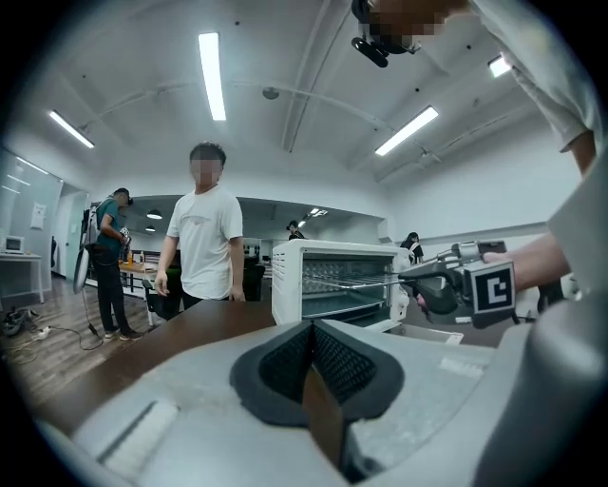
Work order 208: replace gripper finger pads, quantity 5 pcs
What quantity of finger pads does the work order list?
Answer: 5 pcs
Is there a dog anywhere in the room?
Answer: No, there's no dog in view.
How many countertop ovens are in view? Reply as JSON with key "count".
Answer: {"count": 1}
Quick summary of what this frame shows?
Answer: A fisheye wrist view of an office-like room, with dark gripper jaws in front, a white countertop oven on a table, and several people around, one holding a device with a square black-and-white marker.
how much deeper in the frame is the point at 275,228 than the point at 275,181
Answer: 1.82 meters
